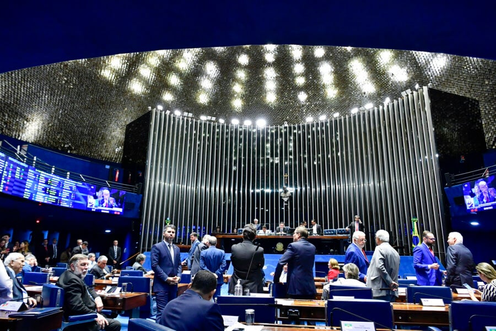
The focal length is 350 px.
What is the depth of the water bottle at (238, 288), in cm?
371.9
